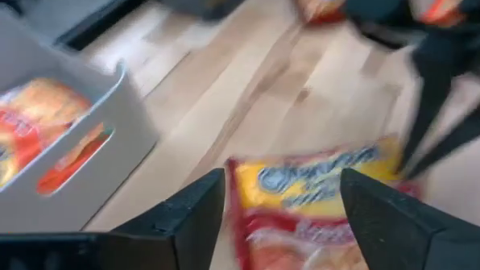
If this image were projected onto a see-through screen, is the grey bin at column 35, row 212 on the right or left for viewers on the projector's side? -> left
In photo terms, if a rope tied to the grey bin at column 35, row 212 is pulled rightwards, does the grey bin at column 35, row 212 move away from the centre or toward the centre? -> toward the centre
